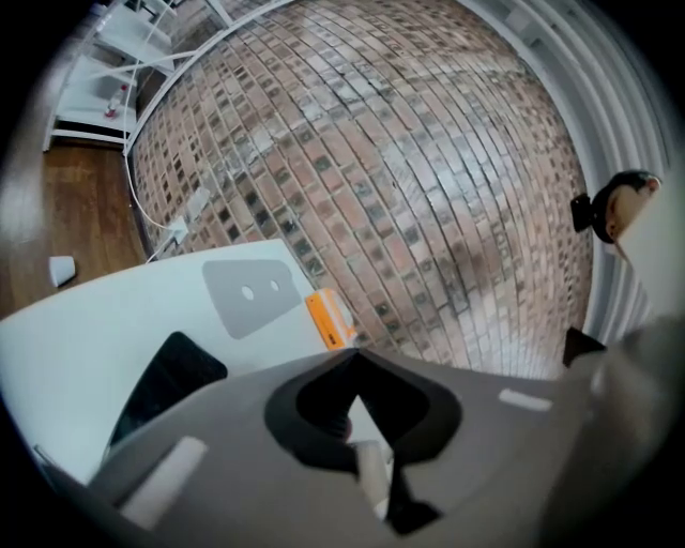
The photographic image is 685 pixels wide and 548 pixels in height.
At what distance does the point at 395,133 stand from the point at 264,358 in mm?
615

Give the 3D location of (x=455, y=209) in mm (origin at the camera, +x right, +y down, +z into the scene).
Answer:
(332, -193, 416)

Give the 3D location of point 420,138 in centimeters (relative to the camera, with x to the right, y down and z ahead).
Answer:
(21.7, -39.4, 36.7)

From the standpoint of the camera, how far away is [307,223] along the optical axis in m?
0.45

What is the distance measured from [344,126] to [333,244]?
1.161ft

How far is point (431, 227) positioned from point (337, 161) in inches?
13.14

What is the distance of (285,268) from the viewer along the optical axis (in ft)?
1.29

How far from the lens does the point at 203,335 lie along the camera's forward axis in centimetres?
14.3

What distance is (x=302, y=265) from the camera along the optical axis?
485 mm

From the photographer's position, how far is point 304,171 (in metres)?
0.41

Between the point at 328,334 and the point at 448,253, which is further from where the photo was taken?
the point at 448,253

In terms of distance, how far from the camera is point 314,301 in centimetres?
41.6

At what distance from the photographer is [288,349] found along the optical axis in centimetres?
26.7

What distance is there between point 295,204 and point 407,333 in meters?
0.56

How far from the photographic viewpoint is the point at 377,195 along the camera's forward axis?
0.42 m

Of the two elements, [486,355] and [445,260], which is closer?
[445,260]

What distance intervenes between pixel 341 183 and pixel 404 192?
177mm

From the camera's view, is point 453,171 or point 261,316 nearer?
point 261,316

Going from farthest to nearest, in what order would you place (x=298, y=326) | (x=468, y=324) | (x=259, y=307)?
(x=468, y=324) > (x=298, y=326) > (x=259, y=307)

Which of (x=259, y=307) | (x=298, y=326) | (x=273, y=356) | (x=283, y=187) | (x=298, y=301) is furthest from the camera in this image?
(x=283, y=187)

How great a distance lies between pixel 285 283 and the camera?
364 mm

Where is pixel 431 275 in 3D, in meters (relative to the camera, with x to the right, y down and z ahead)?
(0.272, 0.009, 0.475)

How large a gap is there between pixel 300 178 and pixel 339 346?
18.90 inches
